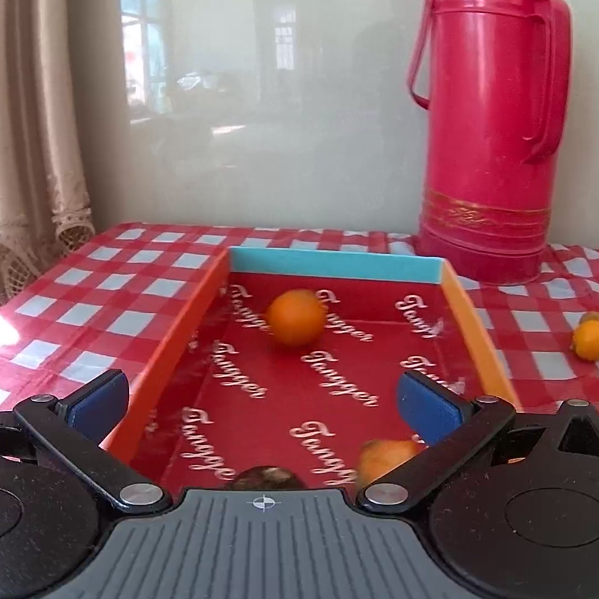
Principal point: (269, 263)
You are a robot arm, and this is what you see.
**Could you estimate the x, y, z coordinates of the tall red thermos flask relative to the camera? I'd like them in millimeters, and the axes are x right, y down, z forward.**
(210, -208, 282)

